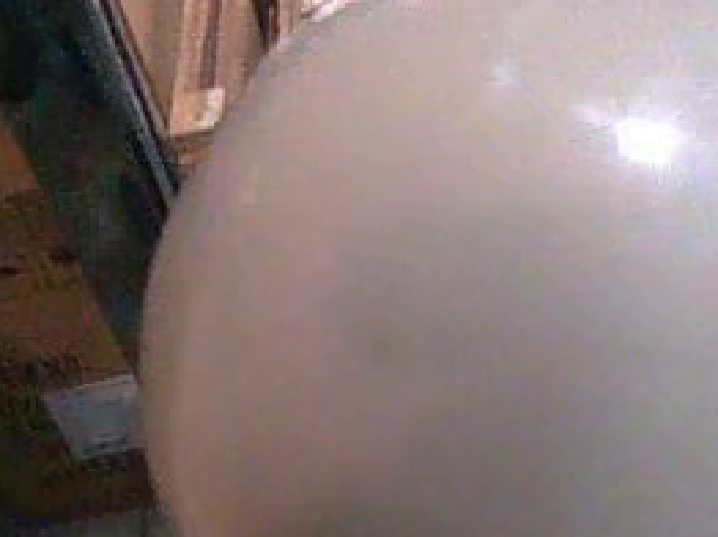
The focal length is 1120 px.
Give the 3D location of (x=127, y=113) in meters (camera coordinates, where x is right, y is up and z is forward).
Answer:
(-0.129, 0.085, 0.640)

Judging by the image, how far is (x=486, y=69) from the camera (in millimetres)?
58

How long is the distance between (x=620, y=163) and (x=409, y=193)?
0.010 metres

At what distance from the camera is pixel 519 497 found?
54 mm

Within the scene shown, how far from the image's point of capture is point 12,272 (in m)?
0.868

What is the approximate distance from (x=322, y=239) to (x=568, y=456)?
17 millimetres

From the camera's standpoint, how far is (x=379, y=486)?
5.6 centimetres

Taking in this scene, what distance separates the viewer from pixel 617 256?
0.054 meters

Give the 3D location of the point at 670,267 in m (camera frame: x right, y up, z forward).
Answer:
(0.015, 0.000, 0.053)

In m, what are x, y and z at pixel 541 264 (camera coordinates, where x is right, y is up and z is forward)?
(0.009, 0.000, 0.054)

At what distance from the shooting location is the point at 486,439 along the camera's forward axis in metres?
0.054

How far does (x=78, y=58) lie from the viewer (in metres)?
0.613

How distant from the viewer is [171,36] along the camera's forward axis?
0.818 m

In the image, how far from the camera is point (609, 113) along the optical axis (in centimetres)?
5.6
